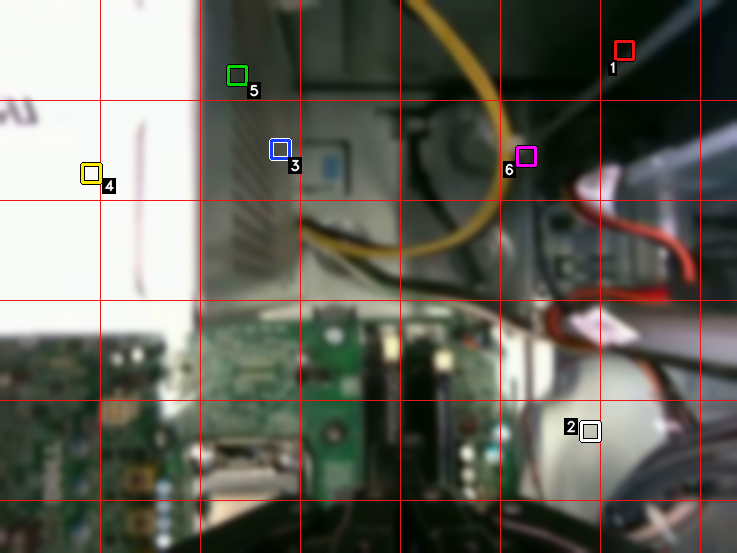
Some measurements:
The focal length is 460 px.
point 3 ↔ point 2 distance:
7.7 inches
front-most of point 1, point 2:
point 1
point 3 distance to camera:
5.5 inches
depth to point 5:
3.3 inches
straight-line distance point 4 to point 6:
7.7 inches
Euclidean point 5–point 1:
6.4 inches
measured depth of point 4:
2.3 inches
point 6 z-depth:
8.5 inches
